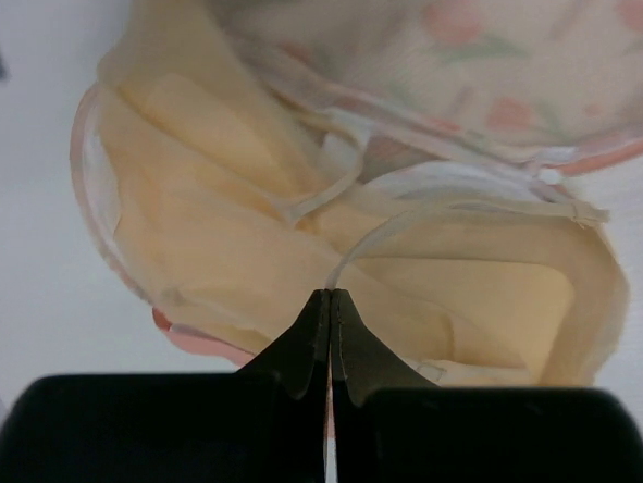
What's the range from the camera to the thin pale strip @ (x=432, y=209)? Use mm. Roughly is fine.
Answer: 212 millimetres
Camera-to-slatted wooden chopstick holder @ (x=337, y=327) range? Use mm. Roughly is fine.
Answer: not in this picture
